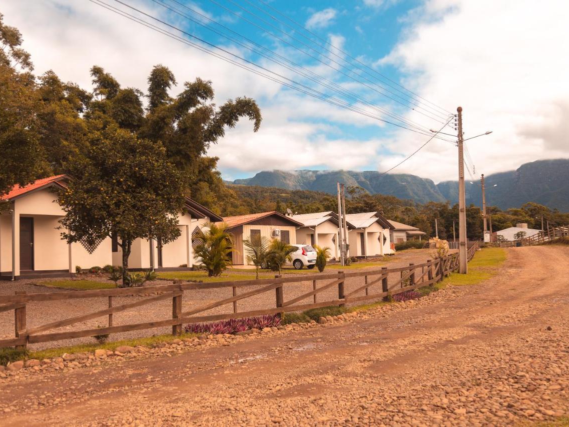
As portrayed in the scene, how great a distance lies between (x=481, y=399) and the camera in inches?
200

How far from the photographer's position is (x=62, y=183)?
761 inches

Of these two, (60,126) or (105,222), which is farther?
(60,126)

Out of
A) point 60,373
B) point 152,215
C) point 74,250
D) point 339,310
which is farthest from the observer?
point 74,250

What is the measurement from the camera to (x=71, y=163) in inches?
582

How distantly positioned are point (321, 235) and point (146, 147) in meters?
23.9

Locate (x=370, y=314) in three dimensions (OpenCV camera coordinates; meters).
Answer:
(2.27, 2.65, 12.26)

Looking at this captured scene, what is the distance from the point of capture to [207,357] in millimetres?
7634

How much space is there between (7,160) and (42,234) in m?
7.55

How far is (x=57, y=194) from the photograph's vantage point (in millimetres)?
18990

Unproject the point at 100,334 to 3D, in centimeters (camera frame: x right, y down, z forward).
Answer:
(-317, 208, 804)

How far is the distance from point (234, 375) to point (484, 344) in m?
4.41

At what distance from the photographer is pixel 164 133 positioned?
1081 inches

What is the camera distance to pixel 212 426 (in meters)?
4.56

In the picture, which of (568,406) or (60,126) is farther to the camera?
(60,126)

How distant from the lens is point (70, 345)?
323 inches

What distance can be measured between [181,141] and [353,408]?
79.6 feet

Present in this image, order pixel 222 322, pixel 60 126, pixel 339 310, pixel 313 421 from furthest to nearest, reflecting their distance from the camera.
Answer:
1. pixel 60 126
2. pixel 339 310
3. pixel 222 322
4. pixel 313 421

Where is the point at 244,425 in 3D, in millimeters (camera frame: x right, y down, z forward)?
(-392, 2074, 4563)

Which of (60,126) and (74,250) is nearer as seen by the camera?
(74,250)

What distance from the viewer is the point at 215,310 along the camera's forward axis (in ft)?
40.8

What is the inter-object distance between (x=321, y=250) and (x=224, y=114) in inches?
385

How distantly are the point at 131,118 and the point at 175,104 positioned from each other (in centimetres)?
514
